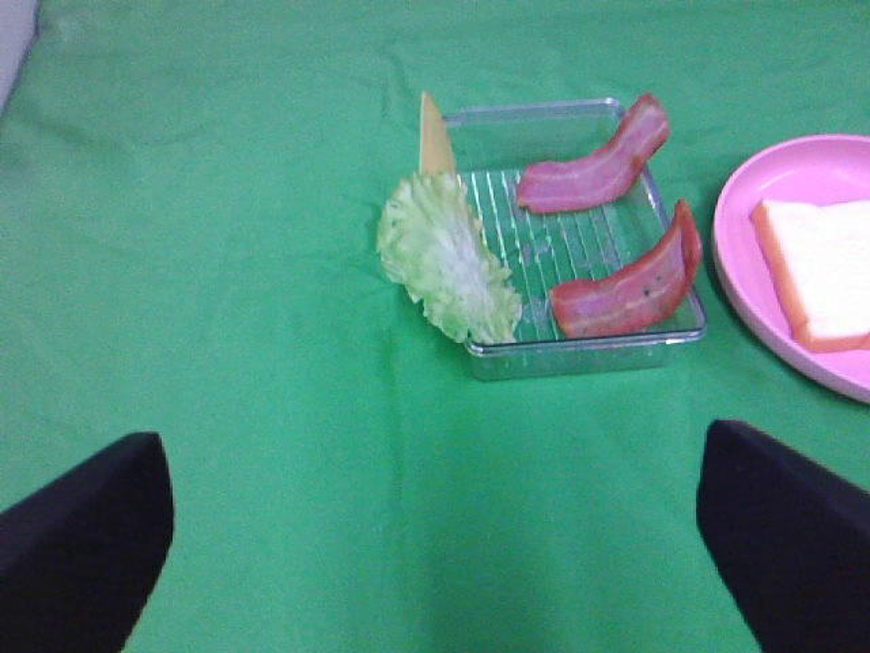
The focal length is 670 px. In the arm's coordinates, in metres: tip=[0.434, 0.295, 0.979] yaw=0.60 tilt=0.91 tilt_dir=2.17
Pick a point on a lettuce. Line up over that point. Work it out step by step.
Lettuce: pixel (432, 252)
Where the gripper would land: (418, 624)
Gap right in the image ≈ 0.005 m
Gap up in the image ≈ 0.181 m
Image right, in the arm's axes = (cos(yaw), sin(yaw)) = (cos(0.60), sin(0.60)) = (0.825, 0.565)
Image up, in the arm's axes = (-sin(yaw), cos(yaw)) = (-0.565, 0.825)
Move = gap right · image right + gap up · image up = 0.005 · (0.825, 0.565) + 0.181 · (-0.565, 0.825) = (-0.098, 0.152) m
Target = tip + move = (0.434, 0.295) + (-0.098, 0.152) = (0.336, 0.447) m
Length of the move = √((-0.098)² + 0.152²) = 0.181 m
Already lined up (within 0.02 m)? 0.181 ≥ 0.02, so no
